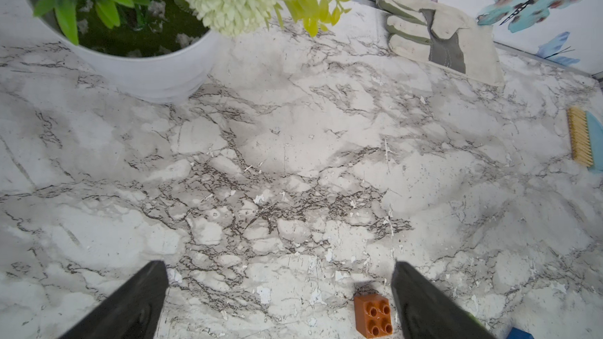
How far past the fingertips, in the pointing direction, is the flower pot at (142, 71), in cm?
9.9 cm
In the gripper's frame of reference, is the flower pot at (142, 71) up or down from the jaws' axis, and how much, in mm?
56 mm up
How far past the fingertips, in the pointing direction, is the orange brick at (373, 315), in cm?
7.6 cm
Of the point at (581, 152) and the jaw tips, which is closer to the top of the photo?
the point at (581, 152)
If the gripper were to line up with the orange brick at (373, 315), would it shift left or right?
right
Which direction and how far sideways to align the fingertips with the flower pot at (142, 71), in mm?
91 mm left
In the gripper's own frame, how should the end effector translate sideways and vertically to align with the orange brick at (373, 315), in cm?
10.3 cm right, then 17.5 cm down
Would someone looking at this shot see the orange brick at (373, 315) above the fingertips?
no
